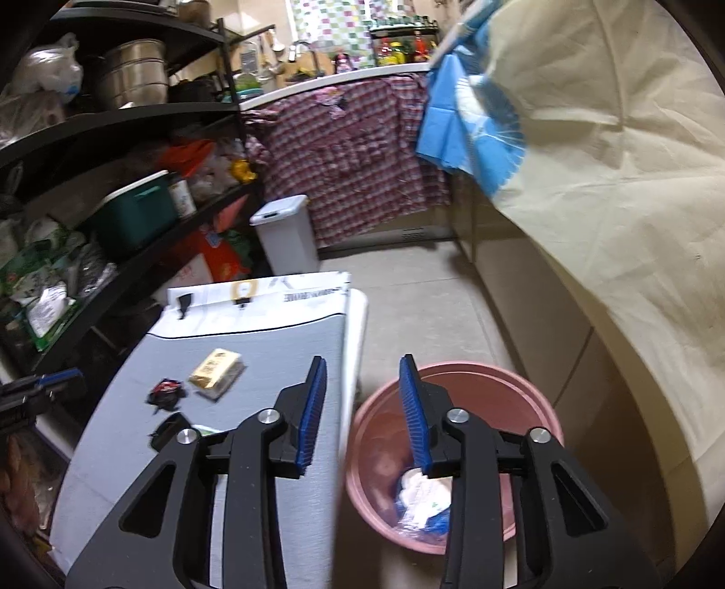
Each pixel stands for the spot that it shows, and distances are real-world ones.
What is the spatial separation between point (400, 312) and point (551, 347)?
57.0 centimetres

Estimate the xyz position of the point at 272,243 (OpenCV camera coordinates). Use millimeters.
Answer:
(-358, -211, 1060)

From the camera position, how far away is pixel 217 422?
0.292 metres

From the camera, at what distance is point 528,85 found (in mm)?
218

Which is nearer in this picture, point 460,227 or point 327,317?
point 327,317

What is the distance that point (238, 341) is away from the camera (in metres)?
0.425

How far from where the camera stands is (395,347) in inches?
31.46

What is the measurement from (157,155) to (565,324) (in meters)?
1.121

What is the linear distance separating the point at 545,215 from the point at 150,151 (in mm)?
1040

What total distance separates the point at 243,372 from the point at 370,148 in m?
0.994

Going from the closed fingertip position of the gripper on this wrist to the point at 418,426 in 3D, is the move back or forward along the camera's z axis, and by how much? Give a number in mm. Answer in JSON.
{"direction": "back", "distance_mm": 50}

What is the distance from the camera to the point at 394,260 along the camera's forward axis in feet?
3.977

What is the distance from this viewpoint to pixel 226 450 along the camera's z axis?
65 mm

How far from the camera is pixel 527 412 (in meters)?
0.294

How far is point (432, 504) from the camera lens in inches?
13.91

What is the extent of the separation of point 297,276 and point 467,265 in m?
0.795

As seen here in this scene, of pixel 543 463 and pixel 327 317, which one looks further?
pixel 327 317

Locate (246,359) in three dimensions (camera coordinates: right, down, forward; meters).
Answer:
(-0.174, 0.094, 0.385)

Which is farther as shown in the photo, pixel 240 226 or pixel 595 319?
pixel 240 226

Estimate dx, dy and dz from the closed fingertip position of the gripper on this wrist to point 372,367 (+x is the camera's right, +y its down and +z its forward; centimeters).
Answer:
(2.8, 16.0, 62.8)

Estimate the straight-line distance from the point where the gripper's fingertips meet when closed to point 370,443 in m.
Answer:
0.250

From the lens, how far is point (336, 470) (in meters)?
0.222

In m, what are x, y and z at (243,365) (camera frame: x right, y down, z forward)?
(-0.172, 0.099, 0.370)

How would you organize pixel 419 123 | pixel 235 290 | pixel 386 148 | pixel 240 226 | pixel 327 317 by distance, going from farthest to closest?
pixel 240 226, pixel 386 148, pixel 419 123, pixel 235 290, pixel 327 317

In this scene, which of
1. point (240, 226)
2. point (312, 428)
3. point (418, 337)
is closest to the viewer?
point (312, 428)

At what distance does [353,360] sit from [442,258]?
3.014ft

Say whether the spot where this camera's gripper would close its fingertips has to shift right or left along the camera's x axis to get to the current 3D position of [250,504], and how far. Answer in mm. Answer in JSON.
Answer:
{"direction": "left", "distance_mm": 26}
